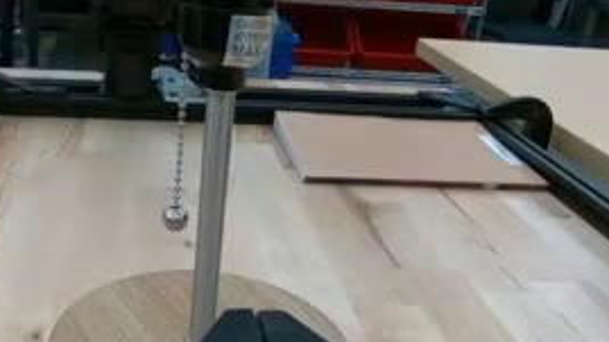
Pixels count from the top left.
How far is the spot at pixel column 551, row 234 from where the picture was taken?

577 millimeters

Camera-to-spot at pixel column 585, row 3 range?

3813 millimeters

Compute the depth of the spot at pixel column 356, row 293 in camera coordinates.

456 millimeters

